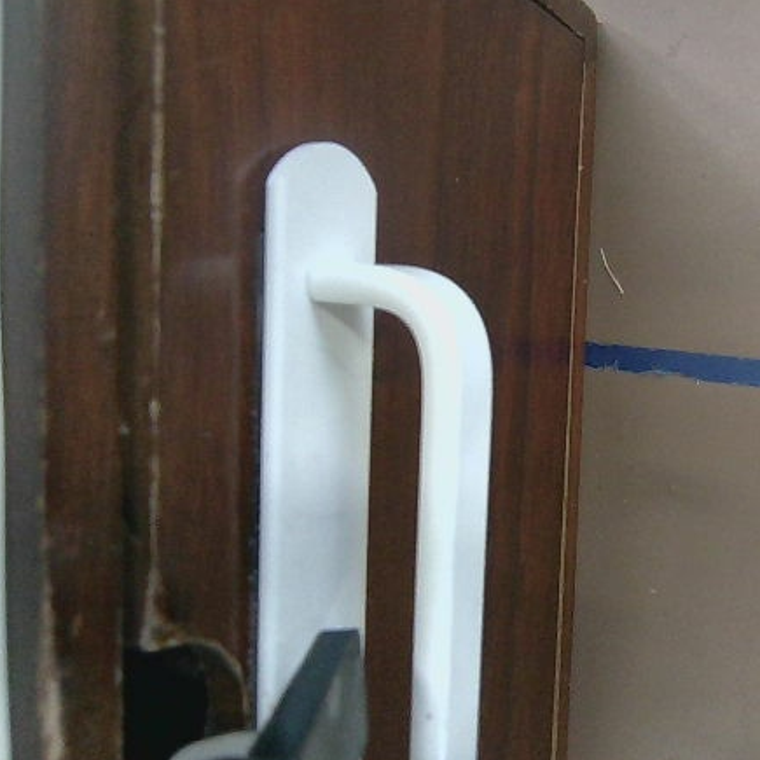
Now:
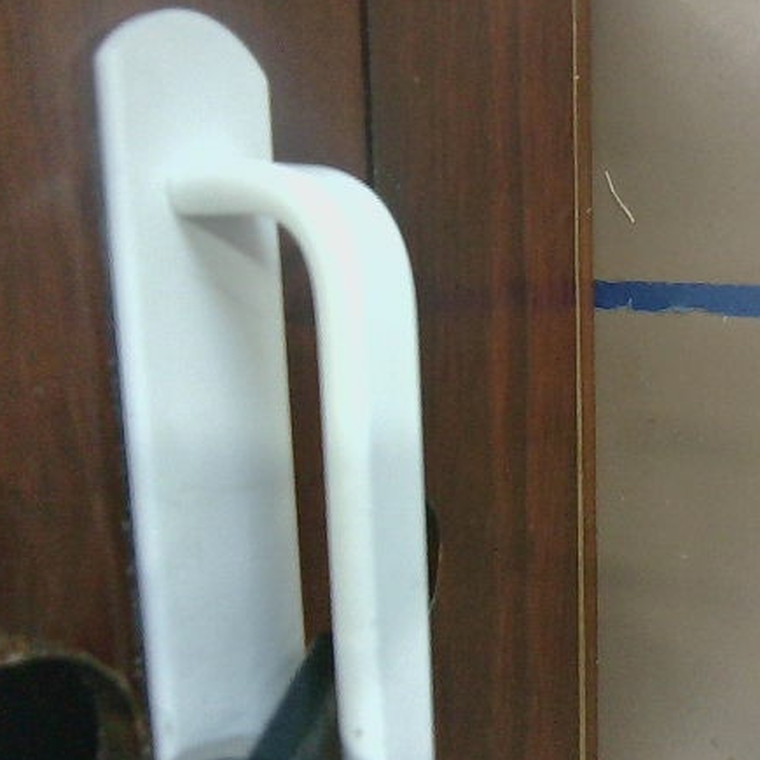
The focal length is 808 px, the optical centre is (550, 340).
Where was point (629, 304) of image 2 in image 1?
[615, 365]
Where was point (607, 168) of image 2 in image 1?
[601, 246]
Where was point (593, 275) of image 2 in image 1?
[584, 337]
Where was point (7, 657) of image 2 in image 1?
[168, 642]
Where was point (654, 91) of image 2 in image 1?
[646, 183]
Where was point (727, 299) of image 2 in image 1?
[701, 366]
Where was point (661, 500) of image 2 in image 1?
[634, 539]
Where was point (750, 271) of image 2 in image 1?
[721, 343]
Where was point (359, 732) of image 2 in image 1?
[429, 716]
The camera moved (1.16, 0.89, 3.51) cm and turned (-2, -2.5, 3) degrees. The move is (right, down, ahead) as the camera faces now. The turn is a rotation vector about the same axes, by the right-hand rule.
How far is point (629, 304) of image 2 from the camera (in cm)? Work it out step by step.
Match in image 1: (615, 365)
Lens distortion: small
With the camera's turn undone = (615, 365) rotated by (2, 2.5, -3) degrees = (651, 332)
Disparity in y = 332 - 304 = 28 px
Pixels from centre = 332 - 340 = -8 px
Depth = (focal length · move down - pixels from centre · move ahead) / disparity = (808 · 0.89 - (-8) · 3.51) / 28 = (719.12 - (-28.08)) / 28 = 747.2 / 28 = 26.7 cm
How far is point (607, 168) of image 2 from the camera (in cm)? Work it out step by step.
Match in image 1: (601, 246)
Lens distortion: small
With the camera's turn undone = (601, 246) rotated by (2, 2.5, -3) degrees = (631, 213)
Disparity in y = 213 - 168 = 45 px
Pixels from centre = 213 - 340 = -127 px
Depth = (focal length · move down - pixels from centre · move ahead) / disparity = (808 · 0.89 - (-127) · 3.51) / 45 = (719.12 - (-445.77)) / 45 = 1164.89 / 45 = 25.9 cm
